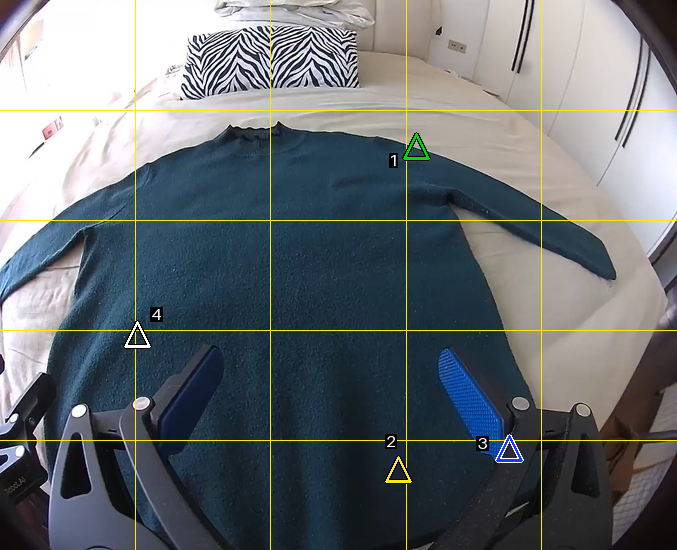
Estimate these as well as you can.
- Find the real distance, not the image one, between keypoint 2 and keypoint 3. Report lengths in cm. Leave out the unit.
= 16.2
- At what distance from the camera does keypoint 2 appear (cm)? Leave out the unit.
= 16.1
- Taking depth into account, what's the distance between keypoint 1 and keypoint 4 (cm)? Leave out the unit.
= 54.0
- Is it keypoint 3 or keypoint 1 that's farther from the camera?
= keypoint 1
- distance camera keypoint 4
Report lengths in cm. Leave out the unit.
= 20.6
